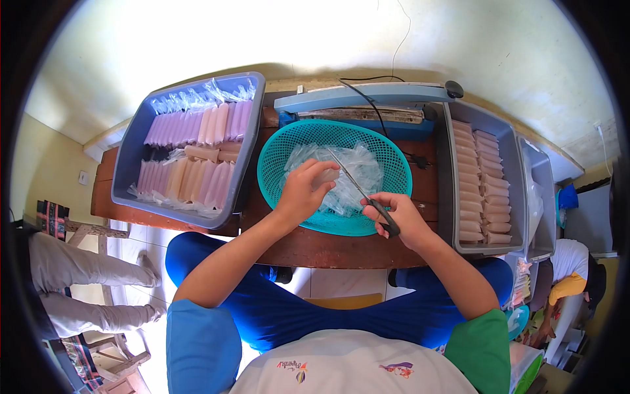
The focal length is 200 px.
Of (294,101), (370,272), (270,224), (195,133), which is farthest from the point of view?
(370,272)

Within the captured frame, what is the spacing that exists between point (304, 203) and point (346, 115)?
23.9 cm

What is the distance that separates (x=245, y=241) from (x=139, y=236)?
102.7cm

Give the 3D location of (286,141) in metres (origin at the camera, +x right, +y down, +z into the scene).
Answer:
(-0.069, -0.140, 0.428)

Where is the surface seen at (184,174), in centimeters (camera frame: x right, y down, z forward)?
(-34.4, -7.9, 43.3)

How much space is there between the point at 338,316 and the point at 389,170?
388mm

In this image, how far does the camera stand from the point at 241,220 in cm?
49.0

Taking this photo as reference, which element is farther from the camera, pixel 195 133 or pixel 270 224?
pixel 195 133

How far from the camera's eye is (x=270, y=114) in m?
0.517

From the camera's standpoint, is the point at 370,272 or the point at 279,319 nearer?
the point at 279,319

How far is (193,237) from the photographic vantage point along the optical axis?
37.7 cm

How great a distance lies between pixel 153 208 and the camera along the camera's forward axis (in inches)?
13.24

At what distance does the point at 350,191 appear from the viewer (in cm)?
46.0

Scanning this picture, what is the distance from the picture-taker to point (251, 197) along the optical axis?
0.495 m

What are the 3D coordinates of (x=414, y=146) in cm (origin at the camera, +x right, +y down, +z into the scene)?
(28.0, -17.1, 52.1)

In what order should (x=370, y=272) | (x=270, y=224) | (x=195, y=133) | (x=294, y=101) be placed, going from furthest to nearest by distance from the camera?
(x=370, y=272) > (x=195, y=133) > (x=294, y=101) > (x=270, y=224)

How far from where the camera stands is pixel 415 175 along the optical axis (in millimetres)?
487

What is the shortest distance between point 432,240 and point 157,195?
593 mm

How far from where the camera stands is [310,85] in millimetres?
476

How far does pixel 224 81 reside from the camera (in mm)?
395

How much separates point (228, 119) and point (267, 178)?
21.0 cm

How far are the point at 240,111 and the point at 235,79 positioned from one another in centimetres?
8.9
